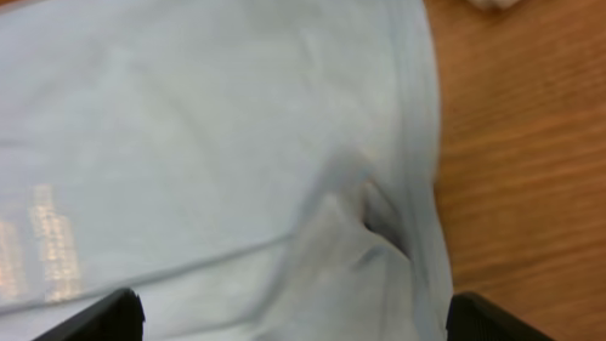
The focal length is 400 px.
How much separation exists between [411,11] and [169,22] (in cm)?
15.0

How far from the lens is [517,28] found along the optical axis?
8.55 inches

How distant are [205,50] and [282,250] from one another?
0.445ft

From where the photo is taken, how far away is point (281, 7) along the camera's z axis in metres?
0.238

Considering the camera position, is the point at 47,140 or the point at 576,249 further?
the point at 47,140

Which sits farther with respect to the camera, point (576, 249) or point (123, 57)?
point (123, 57)

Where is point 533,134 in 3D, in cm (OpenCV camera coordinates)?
(12.8, -2.0, 21.9)

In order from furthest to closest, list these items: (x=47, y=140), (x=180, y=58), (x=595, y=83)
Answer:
(x=47, y=140), (x=180, y=58), (x=595, y=83)

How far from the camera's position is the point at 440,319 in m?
0.234

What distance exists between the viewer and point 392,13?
0.747 feet

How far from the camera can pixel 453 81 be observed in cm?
22.5

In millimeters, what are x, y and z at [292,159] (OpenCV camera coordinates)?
(-7, -7, 243)

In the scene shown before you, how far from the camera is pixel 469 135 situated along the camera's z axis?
225mm

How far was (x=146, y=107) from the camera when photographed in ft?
0.844

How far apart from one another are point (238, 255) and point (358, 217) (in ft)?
0.264

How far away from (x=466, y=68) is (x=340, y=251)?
0.423ft

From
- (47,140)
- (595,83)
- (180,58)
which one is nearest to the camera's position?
(595,83)

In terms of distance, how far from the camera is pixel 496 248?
226mm

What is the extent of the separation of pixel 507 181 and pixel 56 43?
0.994ft

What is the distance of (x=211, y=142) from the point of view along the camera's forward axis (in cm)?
25.1

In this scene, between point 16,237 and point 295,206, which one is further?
point 16,237

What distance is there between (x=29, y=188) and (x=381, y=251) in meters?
0.249

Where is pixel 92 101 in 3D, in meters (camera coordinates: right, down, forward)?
(-0.143, -0.047, 0.263)
